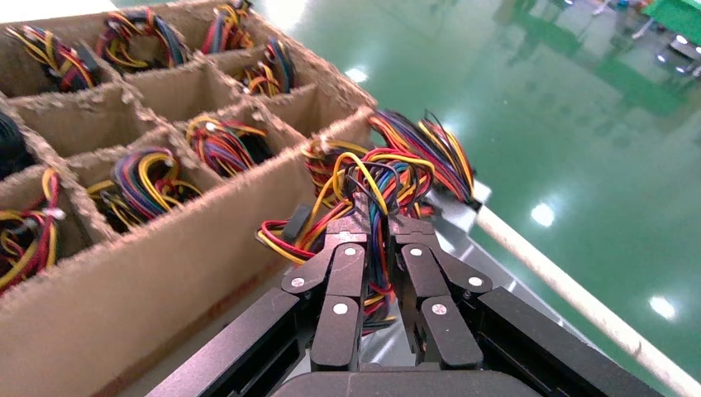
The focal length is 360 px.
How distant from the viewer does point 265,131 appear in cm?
36.9

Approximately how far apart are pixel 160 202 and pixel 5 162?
0.397 ft

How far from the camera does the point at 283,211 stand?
34.7cm

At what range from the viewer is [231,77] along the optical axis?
388 millimetres

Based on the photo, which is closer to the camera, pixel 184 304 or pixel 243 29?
pixel 184 304

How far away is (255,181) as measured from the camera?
0.959 ft

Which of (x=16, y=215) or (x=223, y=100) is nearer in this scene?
(x=16, y=215)

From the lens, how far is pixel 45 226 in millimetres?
223

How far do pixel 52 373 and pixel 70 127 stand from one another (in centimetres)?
20.6

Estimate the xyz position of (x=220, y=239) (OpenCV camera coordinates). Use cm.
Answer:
(-11.0, 3.1, 29.9)

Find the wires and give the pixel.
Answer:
(376,177)

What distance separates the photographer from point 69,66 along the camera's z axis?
0.312 metres

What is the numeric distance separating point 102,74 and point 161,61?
0.077 meters

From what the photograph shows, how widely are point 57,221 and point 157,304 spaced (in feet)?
0.313

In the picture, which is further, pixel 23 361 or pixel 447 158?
pixel 447 158

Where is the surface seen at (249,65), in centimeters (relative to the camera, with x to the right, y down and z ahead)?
(-12.6, -16.6, 43.6)

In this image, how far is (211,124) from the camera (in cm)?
29.6

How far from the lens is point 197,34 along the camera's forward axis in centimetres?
44.1
